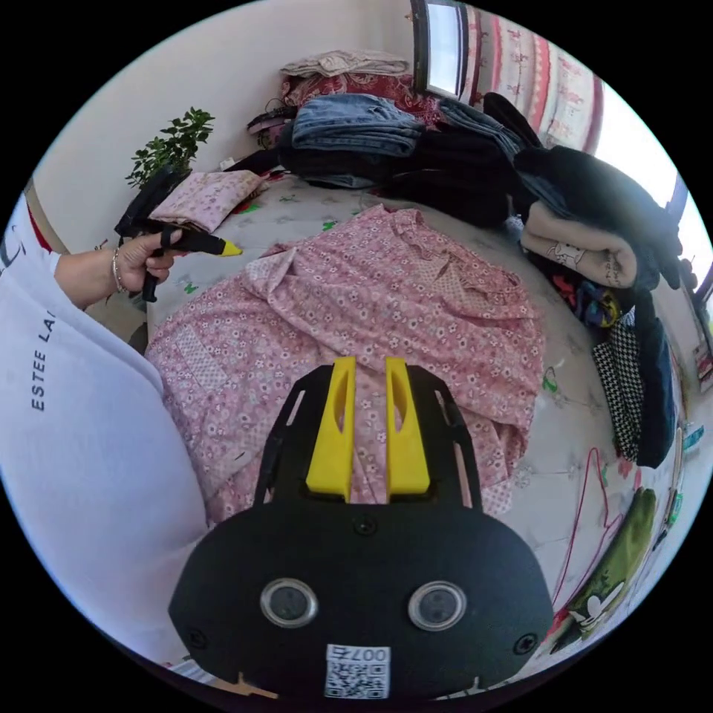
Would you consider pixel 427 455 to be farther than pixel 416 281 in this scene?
No

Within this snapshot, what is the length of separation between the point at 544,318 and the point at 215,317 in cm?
55.2

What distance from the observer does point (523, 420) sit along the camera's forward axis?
0.194 meters

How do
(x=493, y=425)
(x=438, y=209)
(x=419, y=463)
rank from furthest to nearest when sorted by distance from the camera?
(x=438, y=209)
(x=493, y=425)
(x=419, y=463)

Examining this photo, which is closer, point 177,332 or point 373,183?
point 177,332

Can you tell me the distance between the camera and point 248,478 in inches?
7.28

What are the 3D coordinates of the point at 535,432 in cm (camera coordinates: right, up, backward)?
(22.9, -9.0, -20.4)

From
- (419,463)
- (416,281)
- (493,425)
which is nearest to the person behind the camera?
(419,463)

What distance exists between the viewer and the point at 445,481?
5.8 cm

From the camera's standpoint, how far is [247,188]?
0.420 m

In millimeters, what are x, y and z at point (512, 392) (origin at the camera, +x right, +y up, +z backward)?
(184, -35, -209)

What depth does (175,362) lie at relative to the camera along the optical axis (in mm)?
236

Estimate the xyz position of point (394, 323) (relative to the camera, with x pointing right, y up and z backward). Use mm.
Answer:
(44, 49, -251)

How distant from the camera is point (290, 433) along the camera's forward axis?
75mm

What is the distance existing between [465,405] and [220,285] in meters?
0.406

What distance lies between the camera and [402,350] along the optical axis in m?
0.238

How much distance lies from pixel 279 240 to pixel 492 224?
49.7 cm

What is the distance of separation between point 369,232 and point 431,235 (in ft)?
0.373

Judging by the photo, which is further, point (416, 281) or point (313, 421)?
point (416, 281)

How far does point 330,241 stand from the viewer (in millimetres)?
328

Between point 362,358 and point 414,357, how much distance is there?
2.30 inches

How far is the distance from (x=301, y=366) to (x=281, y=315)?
8.4cm

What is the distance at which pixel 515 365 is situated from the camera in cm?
22.3
